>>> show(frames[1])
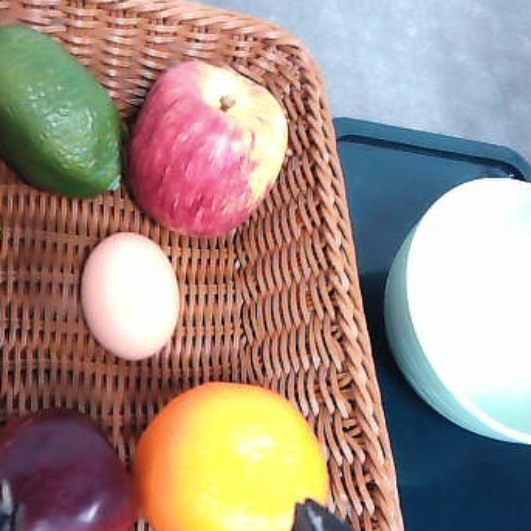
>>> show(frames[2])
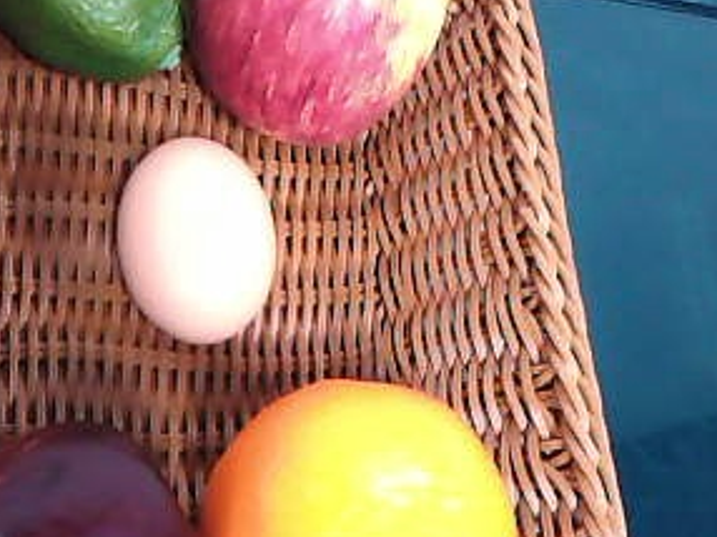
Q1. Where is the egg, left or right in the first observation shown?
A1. left

